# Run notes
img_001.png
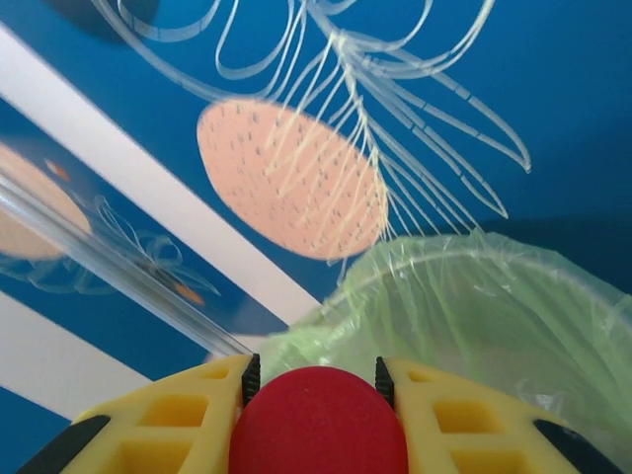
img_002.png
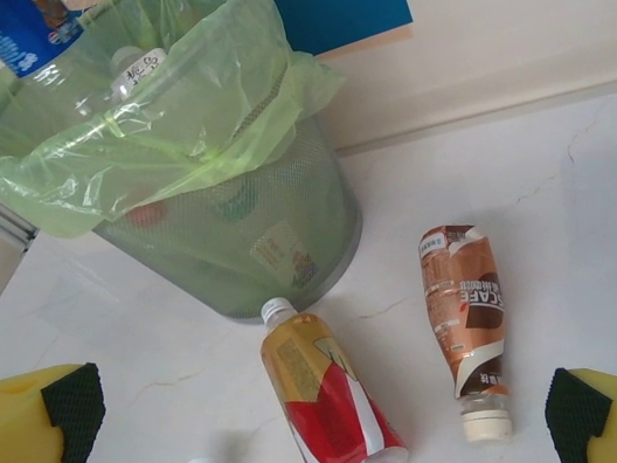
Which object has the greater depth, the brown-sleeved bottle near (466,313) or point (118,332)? point (118,332)
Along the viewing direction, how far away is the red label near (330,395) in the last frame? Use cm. 33.6
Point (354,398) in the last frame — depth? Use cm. 32.9
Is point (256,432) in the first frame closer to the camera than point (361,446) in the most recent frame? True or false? True.
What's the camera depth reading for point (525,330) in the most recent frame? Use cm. 36.4
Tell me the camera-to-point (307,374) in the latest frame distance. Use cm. 35.5
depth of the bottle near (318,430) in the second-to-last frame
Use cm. 6.9
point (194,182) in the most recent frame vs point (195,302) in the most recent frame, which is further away point (195,302) in the most recent frame
